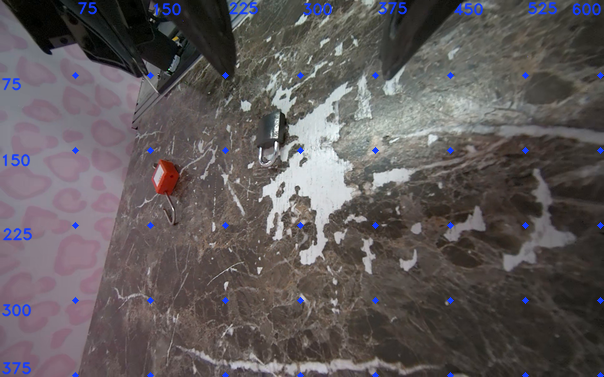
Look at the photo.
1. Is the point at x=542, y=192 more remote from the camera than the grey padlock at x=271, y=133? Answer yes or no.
no
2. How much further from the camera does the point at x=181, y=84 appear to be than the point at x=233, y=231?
It's 212 mm farther away.
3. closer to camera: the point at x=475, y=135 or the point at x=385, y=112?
Looks like the point at x=475, y=135.
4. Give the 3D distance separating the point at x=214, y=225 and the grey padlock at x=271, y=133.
Around 130 mm, point to point.
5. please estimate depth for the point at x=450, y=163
About 120 mm from the camera.
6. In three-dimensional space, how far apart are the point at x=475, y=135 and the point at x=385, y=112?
I get 55 mm.
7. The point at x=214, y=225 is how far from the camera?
254 mm or so.
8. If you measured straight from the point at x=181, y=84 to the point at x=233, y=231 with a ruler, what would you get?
376 mm or so.
